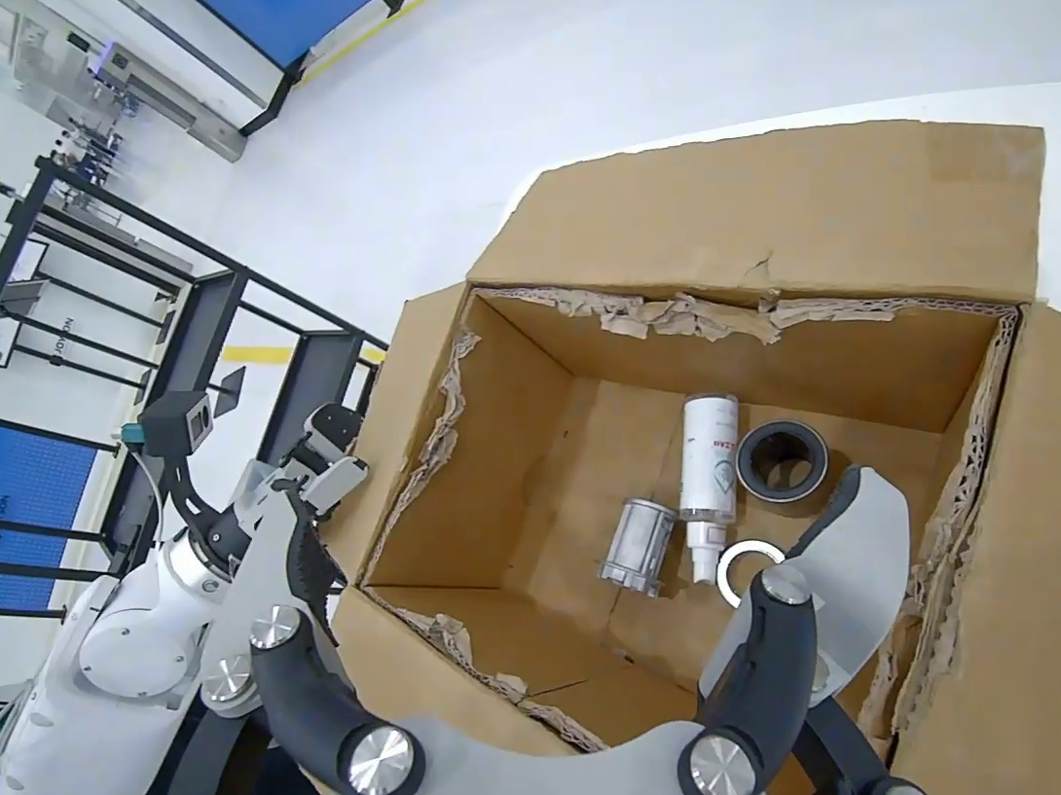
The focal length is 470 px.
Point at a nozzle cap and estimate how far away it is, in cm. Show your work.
Location: (706, 551)
Opposite edges: (706, 521), (706, 583)
Size in pixels = 583 − 521 = 62 px
Real size ≈ 4.4 cm
Distance = focal length × real size ÷ size in pixels = 470 × 4.4 ÷ 62 = 33.4 cm
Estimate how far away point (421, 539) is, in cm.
34.4
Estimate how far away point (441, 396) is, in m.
0.33
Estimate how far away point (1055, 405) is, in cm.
15.4
